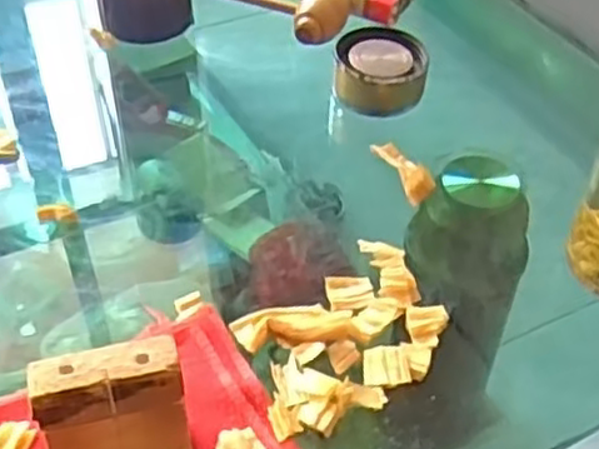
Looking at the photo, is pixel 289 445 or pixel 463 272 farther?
pixel 463 272

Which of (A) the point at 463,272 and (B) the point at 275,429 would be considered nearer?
(B) the point at 275,429

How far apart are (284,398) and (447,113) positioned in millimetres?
1011

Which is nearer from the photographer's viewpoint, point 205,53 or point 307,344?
point 307,344

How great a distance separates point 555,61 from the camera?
107.8 cm

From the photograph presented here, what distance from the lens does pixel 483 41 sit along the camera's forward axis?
4.042ft

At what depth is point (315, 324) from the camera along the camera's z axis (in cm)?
44.1

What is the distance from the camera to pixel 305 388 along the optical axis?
0.43m

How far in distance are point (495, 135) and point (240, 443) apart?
40.36 inches

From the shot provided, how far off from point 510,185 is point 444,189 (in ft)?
0.14

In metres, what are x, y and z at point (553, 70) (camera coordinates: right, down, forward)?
(0.337, -0.204, 1.088)

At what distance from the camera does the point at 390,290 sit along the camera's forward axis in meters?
0.47

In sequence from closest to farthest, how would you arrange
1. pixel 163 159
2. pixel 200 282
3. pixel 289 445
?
pixel 289 445 < pixel 200 282 < pixel 163 159

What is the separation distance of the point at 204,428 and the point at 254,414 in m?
0.03

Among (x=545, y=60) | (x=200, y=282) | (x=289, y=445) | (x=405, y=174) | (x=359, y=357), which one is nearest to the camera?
(x=289, y=445)

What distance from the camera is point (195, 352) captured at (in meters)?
0.43

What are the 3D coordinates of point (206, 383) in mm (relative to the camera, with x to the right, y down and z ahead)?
(-47, 81, 418)

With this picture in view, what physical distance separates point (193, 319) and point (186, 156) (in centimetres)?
46.7

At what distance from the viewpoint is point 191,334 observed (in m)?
0.44

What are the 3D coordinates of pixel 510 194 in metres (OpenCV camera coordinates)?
(0.142, -0.020, 0.549)

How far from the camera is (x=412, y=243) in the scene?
59.7 cm

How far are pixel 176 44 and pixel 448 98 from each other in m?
0.59

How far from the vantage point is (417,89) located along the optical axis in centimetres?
59.5
